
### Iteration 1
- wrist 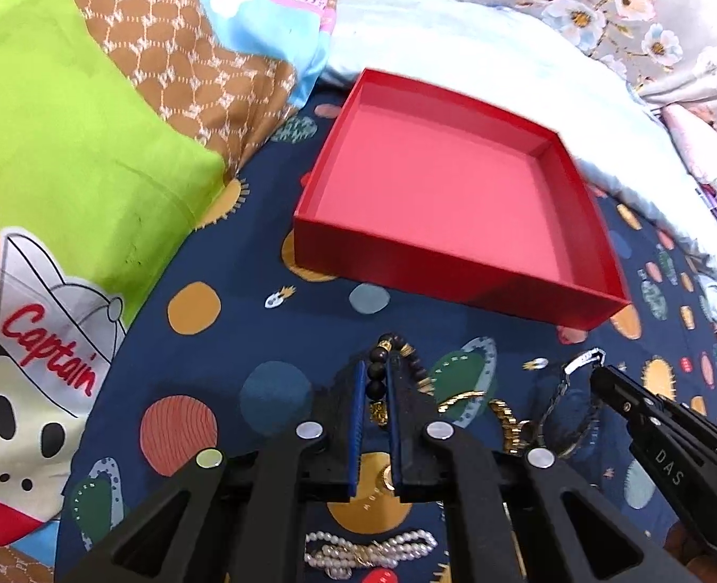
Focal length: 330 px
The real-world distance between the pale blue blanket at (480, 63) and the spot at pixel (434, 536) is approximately 0.59 meters.

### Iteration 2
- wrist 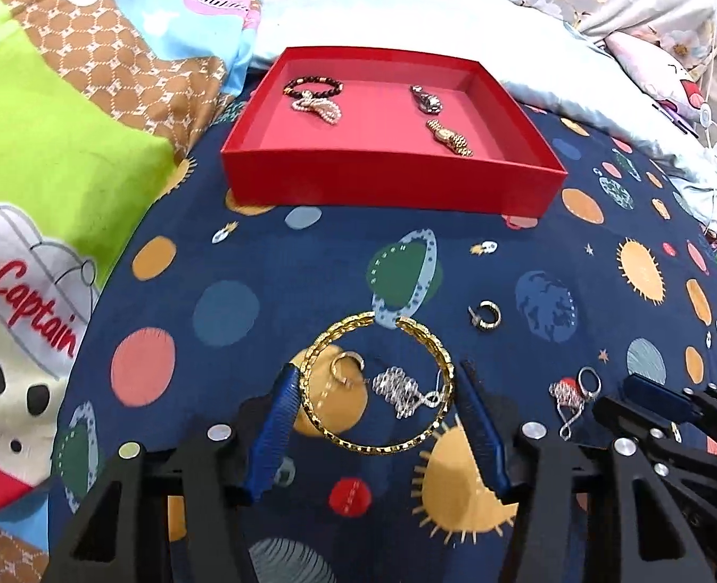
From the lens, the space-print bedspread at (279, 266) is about 0.20 meters away.
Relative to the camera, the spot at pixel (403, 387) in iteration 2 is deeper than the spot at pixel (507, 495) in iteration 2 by 0.10 meters.

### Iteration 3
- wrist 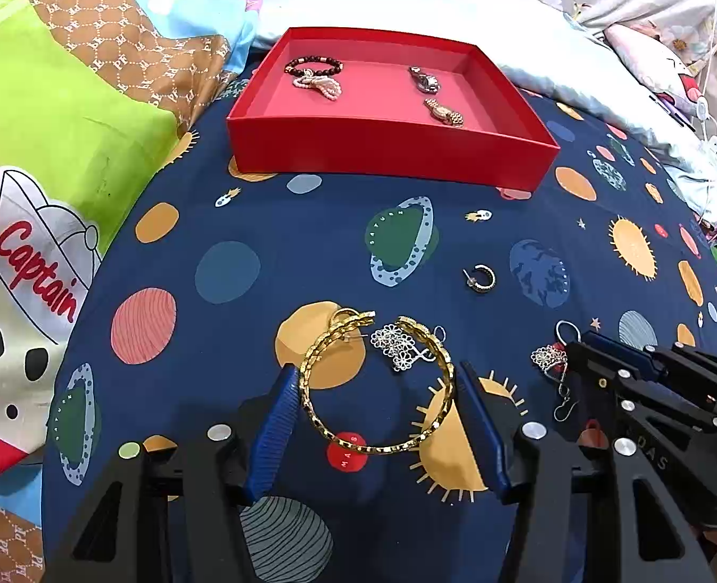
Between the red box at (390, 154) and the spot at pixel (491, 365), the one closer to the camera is the spot at pixel (491, 365).

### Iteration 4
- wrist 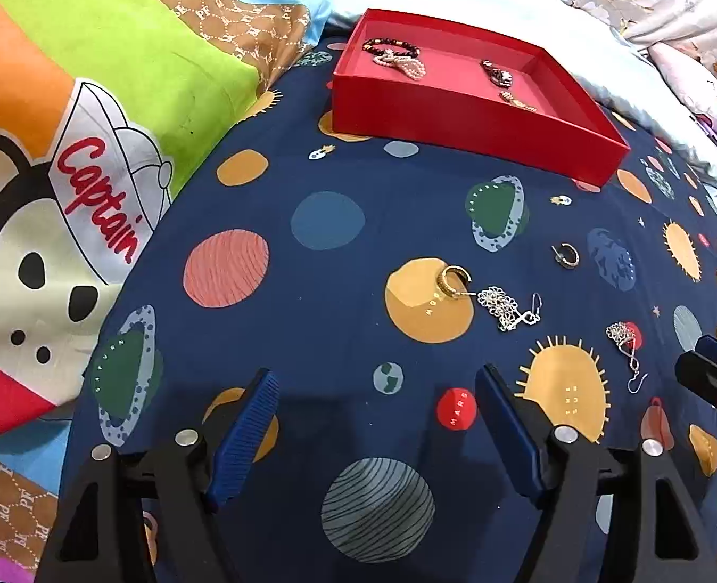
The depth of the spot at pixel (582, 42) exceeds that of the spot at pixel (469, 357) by 0.31 meters.
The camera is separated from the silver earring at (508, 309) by 0.16 meters.
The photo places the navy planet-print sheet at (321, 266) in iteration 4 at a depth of 0.17 meters.
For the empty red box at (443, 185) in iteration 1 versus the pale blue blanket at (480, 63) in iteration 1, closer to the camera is the empty red box.
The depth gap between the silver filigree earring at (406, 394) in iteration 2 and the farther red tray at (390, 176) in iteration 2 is 0.04 meters.
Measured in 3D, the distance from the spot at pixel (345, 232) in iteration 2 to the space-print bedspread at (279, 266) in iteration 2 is 0.05 meters.
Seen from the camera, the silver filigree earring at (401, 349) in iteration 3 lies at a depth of 0.17 meters.
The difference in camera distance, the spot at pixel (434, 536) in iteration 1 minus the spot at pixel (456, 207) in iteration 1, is -0.13 meters.
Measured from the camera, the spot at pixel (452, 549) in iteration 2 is 0.12 meters away.
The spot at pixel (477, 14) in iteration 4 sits 0.37 meters from the camera.
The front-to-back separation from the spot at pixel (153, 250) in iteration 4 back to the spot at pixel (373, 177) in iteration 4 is 0.03 meters.
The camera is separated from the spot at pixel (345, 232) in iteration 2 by 0.22 meters.
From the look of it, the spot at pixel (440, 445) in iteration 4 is 0.13 meters from the camera.
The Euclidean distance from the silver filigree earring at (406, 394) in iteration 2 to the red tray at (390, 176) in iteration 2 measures 0.13 meters.
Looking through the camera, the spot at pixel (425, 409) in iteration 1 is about 0.09 meters away.
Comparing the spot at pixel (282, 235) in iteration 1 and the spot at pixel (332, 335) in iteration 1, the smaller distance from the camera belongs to the spot at pixel (332, 335) in iteration 1.
